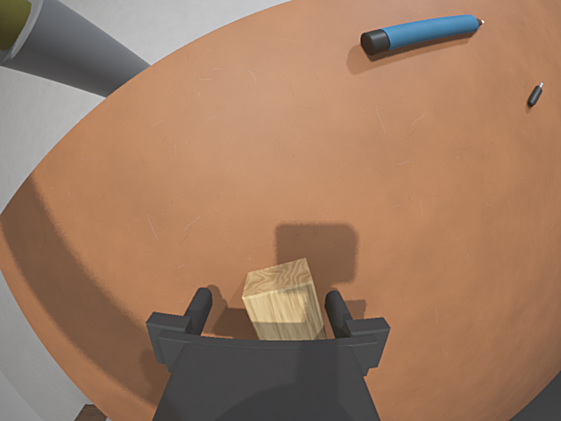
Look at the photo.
point-to-point distance the block near (284,303)–the plug near (535,96): 11.3 inches
point-to-point distance the marker near (417,32)–point (349,15): 1.9 inches
point-to-point distance point (249,153)–point (330,148): 1.9 inches
